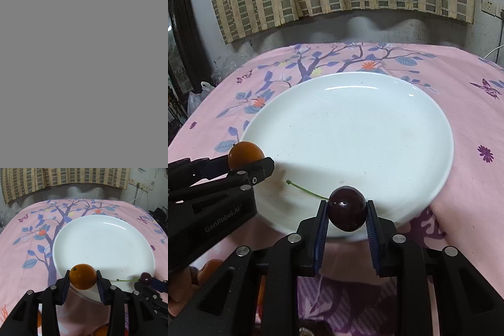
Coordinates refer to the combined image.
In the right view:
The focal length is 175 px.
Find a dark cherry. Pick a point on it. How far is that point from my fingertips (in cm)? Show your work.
Where the fingertips would meet: at (348, 209), depth ≈ 12.9 cm
Dark cherry: at (347, 208), depth ≈ 10.6 cm
Forward = object depth - fingertip depth = 10.6 - 12.9 = -2.3 cm
Right of the fingertips ≈ -0.1 cm
Down from the fingertips ≈ -0.7 cm
Total distance = √(forward² + right² + down²) = √((-2.3)² + (-0.1)² + (-0.7)²) = 2.4 cm
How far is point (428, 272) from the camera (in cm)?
6.1
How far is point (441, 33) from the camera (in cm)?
59.0
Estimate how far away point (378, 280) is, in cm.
11.7
